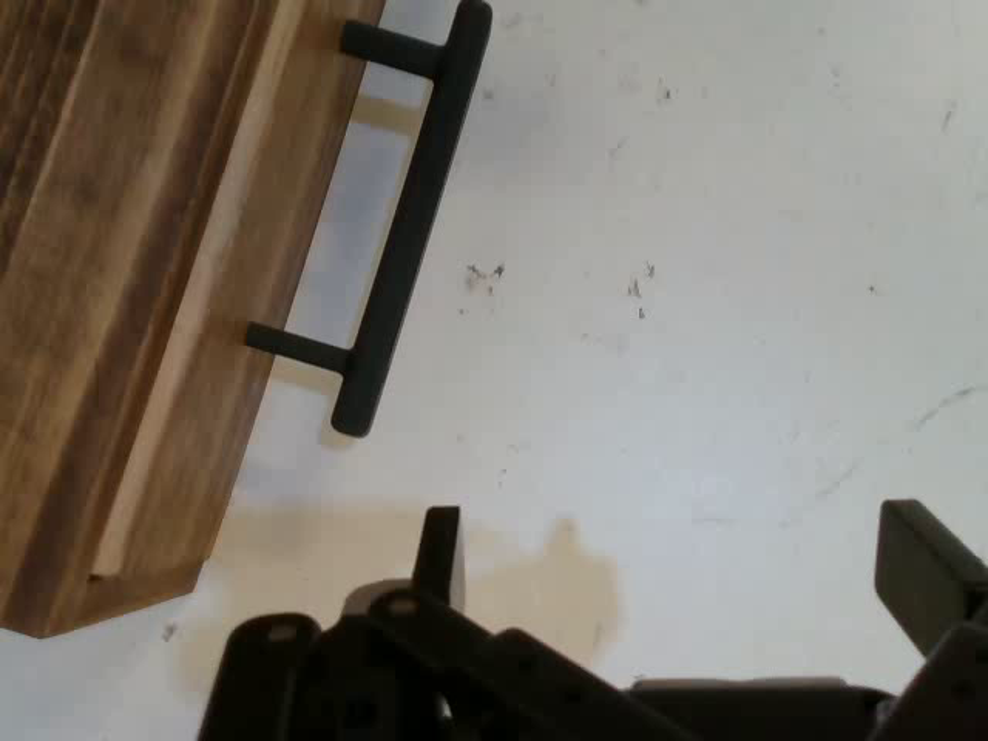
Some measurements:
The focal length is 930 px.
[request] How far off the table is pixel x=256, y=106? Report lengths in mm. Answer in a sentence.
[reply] Its height is 124 millimetres.
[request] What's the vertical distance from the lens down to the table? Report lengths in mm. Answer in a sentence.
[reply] The camera is at 421 millimetres.
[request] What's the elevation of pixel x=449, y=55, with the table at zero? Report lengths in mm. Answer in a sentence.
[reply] It's 71 millimetres up.
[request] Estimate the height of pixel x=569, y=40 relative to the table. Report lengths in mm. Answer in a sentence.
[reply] Its height is 0 millimetres.
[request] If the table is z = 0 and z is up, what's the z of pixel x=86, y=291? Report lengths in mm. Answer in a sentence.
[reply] Its height is 136 millimetres.
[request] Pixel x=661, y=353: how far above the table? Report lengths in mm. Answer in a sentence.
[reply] Its height is 0 millimetres.
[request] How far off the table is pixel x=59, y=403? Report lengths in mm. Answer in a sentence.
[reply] It's 135 millimetres up.
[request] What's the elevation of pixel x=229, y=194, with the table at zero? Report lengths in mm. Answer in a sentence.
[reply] It's 123 millimetres up.
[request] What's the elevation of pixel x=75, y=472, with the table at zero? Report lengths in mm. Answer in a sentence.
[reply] It's 132 millimetres up.
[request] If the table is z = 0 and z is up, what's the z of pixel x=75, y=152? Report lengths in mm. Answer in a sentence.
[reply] It's 137 millimetres up.
